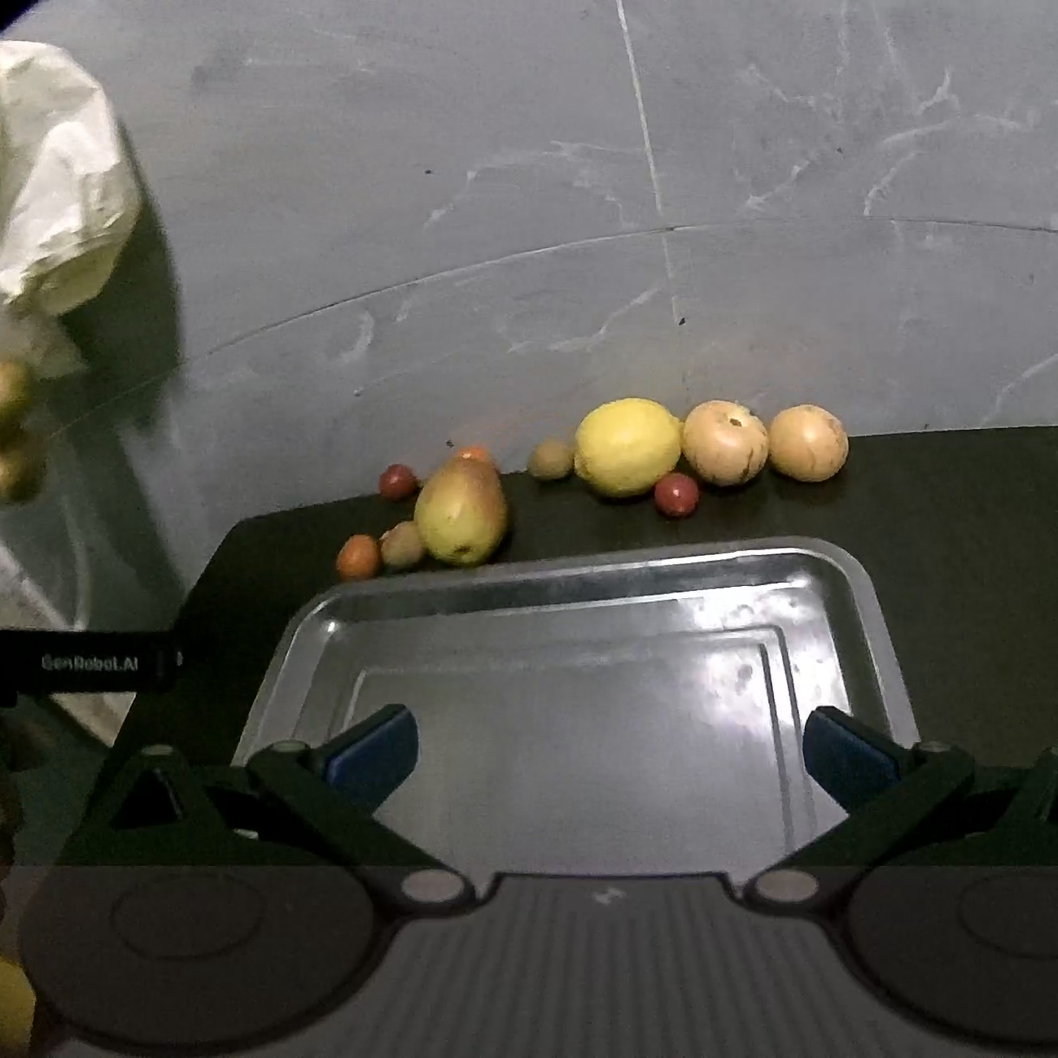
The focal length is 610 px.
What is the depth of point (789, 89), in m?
0.22
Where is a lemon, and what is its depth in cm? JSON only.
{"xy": [629, 442], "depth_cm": 30.9}
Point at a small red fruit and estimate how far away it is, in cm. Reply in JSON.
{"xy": [675, 490], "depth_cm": 31.3}
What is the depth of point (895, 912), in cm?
4.8
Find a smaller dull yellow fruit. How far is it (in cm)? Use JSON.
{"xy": [553, 456], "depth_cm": 35.5}
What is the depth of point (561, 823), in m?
0.21
